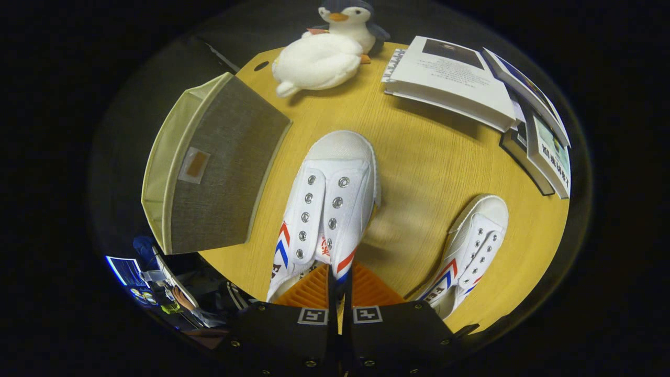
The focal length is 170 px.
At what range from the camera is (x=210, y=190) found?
164 mm

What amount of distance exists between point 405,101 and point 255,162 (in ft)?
0.95

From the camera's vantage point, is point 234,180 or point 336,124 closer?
point 234,180

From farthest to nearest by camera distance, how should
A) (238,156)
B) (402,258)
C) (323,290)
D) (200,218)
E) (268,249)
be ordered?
1. (268,249)
2. (402,258)
3. (238,156)
4. (200,218)
5. (323,290)

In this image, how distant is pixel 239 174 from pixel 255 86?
1.184ft

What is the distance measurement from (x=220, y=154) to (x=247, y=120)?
2.45 inches

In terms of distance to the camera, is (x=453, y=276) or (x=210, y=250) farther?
(x=210, y=250)

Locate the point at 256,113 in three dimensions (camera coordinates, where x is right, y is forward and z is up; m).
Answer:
(-0.113, 0.187, 0.127)

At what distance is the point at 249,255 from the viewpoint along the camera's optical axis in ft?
0.92

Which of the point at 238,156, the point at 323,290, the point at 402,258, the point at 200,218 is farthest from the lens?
the point at 402,258

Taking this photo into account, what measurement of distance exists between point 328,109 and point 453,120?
0.770 feet

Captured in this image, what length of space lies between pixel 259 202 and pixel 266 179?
50mm

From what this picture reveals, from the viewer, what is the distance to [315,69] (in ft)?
0.64

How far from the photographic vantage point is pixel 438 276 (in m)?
0.17

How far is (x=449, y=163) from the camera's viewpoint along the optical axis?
23.1 centimetres

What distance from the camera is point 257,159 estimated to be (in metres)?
0.24

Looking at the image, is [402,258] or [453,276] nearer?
[453,276]

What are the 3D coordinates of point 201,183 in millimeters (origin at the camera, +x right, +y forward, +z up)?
(-156, 148, 15)

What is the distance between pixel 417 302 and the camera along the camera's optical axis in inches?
2.61

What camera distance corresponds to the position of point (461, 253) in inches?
6.55

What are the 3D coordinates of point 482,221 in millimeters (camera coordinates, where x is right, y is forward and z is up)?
(188, 166, -40)

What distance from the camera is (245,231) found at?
268 millimetres

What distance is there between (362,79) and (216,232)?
41.1 cm
